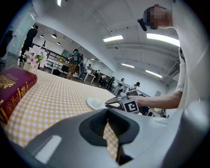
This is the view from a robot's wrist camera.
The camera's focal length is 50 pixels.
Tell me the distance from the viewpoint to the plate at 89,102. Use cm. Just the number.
33
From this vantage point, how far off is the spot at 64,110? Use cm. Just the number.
16
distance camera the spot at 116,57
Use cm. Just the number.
445
